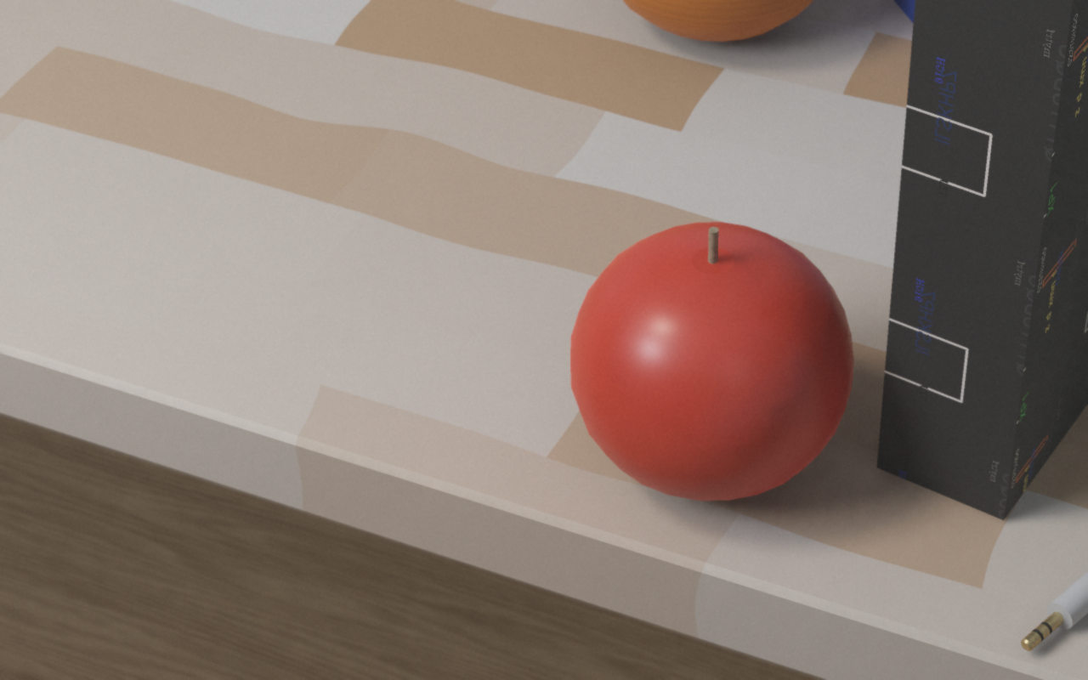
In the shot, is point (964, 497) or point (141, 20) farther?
point (141, 20)

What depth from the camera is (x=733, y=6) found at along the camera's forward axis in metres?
0.786

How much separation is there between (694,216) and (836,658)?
6.56 inches

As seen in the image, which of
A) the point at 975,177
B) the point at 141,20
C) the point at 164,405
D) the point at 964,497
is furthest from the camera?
the point at 141,20

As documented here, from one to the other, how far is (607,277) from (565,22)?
0.699ft

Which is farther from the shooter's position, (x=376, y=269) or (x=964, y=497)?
(x=376, y=269)

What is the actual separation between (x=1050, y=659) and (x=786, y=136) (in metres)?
0.226

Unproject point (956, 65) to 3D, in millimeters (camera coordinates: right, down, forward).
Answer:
(96, -64, 573)

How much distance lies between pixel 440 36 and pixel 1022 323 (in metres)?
0.288

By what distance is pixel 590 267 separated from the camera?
0.738 meters

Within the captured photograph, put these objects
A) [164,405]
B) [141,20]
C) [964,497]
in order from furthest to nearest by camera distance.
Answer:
[141,20] > [164,405] > [964,497]

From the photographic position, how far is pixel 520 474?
67.3 centimetres

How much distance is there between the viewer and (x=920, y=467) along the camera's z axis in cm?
65.9

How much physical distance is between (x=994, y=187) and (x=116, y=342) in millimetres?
269

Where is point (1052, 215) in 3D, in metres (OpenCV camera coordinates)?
(0.122, -0.030, 0.591)

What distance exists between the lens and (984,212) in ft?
1.950

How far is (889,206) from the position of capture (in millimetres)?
755

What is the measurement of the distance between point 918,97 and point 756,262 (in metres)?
0.069

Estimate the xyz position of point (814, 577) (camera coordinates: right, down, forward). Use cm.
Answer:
(7.0, 6.2, 64.1)

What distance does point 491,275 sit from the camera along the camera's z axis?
73.6cm

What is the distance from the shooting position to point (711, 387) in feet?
2.023

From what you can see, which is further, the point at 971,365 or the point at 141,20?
the point at 141,20

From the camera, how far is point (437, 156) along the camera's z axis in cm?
78.1
